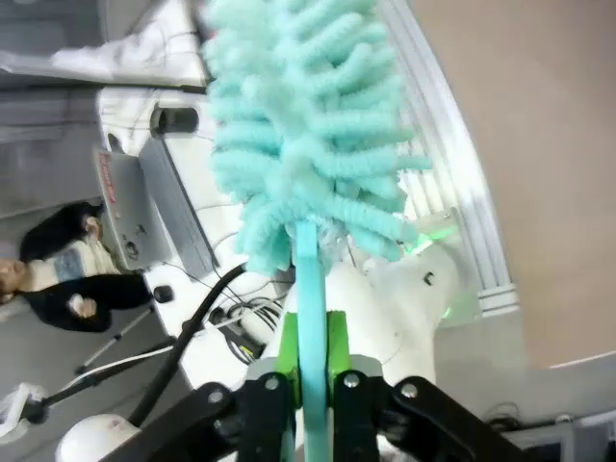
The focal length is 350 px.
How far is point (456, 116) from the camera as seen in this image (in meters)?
0.567

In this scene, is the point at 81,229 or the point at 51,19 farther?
the point at 51,19

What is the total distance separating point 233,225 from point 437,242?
474 mm

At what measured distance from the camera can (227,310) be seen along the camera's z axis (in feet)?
2.955

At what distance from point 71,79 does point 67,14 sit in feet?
11.053

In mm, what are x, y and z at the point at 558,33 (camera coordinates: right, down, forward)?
(354, -290, 335)

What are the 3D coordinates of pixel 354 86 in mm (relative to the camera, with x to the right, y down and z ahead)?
(14, -46, 98)

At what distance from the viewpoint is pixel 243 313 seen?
86.2 cm

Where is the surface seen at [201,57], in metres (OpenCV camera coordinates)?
(-0.272, -0.463, 0.779)

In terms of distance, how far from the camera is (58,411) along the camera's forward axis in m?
1.368

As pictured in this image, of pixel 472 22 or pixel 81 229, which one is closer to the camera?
pixel 472 22

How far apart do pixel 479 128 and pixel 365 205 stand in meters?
0.441

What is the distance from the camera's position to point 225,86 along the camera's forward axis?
105mm

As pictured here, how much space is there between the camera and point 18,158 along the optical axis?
224.4 centimetres

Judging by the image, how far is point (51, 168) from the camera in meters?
2.473

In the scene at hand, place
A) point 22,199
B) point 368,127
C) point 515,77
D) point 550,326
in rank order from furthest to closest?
point 22,199 > point 550,326 > point 515,77 > point 368,127

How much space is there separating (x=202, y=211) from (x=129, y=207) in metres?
0.219

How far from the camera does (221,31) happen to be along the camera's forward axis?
0.321 ft

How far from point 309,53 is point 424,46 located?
611 mm

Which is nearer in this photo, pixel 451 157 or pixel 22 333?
pixel 451 157

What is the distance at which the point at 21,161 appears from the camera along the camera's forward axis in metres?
2.264

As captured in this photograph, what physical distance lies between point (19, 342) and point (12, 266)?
592mm

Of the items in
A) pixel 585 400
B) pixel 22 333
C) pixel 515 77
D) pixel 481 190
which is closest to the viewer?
pixel 515 77
